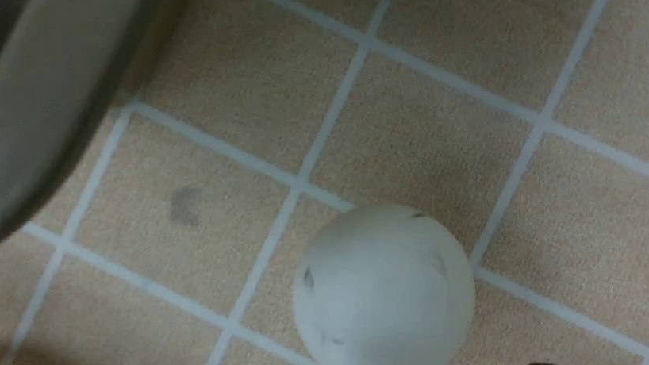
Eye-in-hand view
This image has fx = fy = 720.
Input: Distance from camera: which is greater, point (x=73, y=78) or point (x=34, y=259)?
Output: It would be point (x=34, y=259).
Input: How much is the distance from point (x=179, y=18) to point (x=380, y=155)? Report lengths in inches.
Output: Close to 2.4 in.
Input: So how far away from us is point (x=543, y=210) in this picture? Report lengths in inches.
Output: Point (x=543, y=210) sits about 6.9 in away.
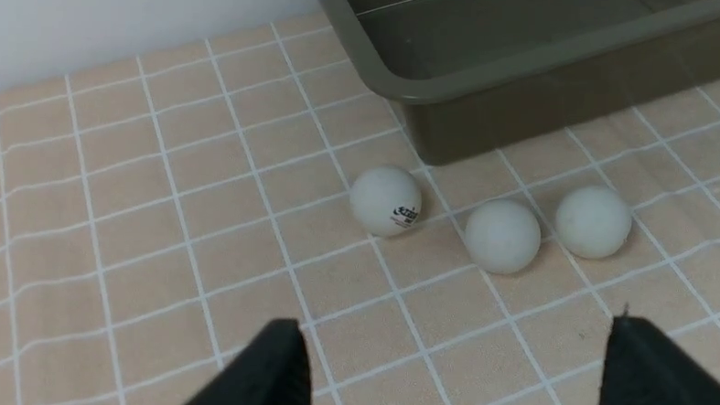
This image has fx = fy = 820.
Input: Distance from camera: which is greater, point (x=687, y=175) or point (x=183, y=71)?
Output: It would be point (x=183, y=71).
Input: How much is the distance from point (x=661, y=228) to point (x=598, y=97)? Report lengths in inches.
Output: Close to 3.5 in.
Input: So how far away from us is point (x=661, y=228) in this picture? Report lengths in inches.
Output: Point (x=661, y=228) sits about 17.9 in away.
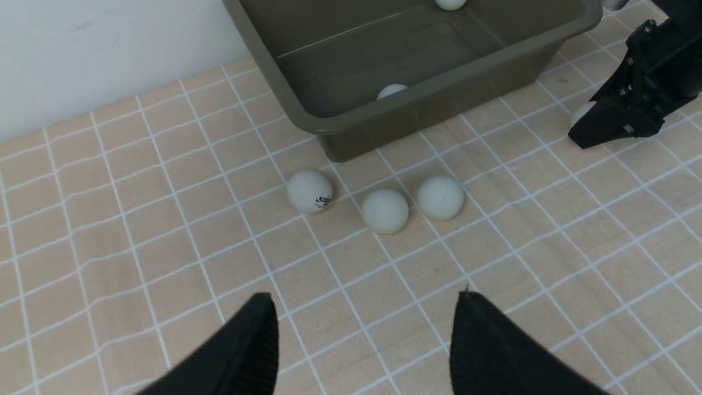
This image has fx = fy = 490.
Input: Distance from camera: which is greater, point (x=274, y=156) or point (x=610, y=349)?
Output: It would be point (x=274, y=156).
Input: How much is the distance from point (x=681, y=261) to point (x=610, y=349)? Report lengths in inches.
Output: Close to 4.2 in.
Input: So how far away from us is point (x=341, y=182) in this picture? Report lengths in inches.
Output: Point (x=341, y=182) sits about 18.4 in away.
